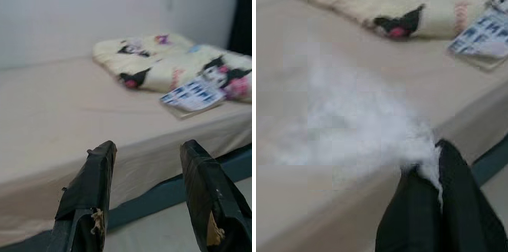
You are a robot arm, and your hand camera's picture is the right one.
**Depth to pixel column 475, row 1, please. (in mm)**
~879 mm

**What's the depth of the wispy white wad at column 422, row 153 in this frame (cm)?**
~8.8 cm

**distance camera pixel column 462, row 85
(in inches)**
~29.8 in

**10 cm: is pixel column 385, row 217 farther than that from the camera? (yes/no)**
no

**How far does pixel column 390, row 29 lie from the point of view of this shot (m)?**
~0.871 m

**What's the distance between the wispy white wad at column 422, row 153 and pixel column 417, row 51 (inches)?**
~31.6 in

